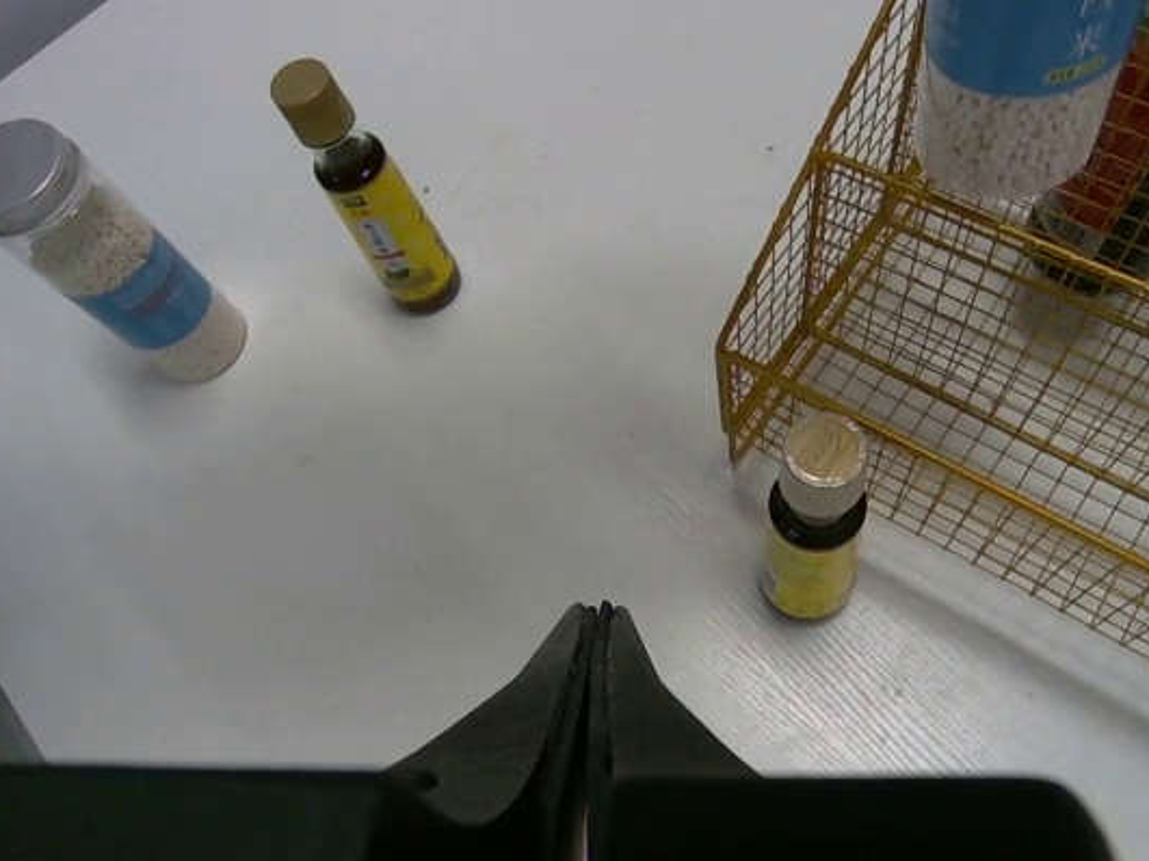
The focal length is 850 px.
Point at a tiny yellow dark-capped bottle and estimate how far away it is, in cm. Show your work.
Location: (377, 204)
Endpoints: (289, 62), (440, 307)
Span in pixels = √((440 − 289)² + (307 − 62)²) = 288 px
Actual span ≈ 15.2 cm
Distance = focal length × actual span / span in pixels = 850 × 15.2 / 288 = 44.9 cm
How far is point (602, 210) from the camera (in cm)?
50.9
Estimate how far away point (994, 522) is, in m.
0.41
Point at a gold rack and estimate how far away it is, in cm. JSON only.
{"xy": [1113, 448], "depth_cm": 41.0}
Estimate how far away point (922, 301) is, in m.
0.45
